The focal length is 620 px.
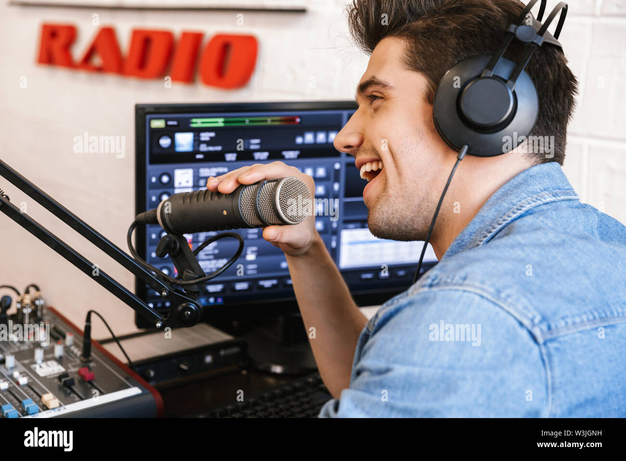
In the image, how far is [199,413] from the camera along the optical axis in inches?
39.6

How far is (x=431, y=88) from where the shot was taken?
78cm

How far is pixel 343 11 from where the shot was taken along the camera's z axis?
4.56ft

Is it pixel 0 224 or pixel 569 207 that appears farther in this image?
pixel 0 224

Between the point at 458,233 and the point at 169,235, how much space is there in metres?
0.36

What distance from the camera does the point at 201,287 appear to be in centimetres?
116

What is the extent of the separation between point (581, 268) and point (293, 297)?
2.43 feet

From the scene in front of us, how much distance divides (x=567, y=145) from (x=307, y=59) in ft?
2.24

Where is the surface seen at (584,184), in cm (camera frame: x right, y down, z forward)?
(53, -9, 121)

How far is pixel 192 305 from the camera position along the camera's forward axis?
0.74 m

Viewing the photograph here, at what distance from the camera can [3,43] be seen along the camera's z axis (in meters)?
2.64

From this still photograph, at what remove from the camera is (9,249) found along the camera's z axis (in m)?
2.74

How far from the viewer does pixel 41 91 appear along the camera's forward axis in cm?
248

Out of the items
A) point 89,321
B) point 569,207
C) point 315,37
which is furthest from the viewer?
point 315,37

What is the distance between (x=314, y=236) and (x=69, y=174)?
67.5 inches

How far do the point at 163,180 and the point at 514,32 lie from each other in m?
0.67

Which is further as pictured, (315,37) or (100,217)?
(100,217)

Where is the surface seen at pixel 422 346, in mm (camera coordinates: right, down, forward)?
(90, 95, 506)

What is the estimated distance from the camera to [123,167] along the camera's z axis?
2.17 m

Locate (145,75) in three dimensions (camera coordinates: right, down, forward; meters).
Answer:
(-0.53, -0.49, 1.97)
